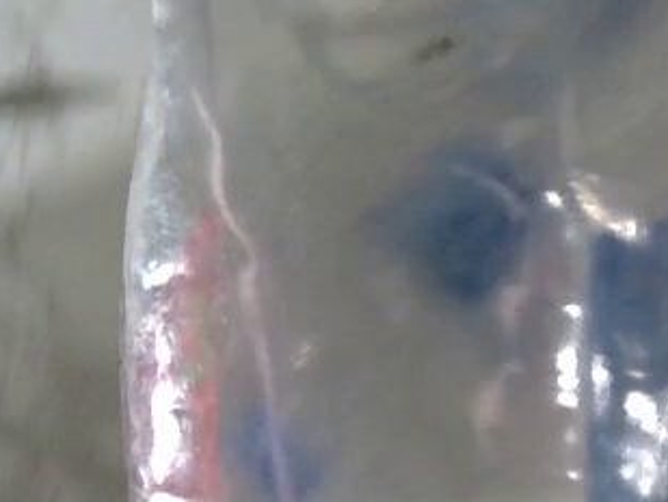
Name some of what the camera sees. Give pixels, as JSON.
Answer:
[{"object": "clear bottle", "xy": [433, 414]}]

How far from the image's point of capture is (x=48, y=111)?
1.188 feet

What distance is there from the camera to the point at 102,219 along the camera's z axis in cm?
32.6

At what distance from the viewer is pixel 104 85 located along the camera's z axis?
0.364m

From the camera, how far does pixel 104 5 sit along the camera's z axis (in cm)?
39.1

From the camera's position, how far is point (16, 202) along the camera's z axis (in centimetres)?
33.9

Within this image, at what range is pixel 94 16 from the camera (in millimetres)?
388

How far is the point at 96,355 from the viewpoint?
11.59 inches
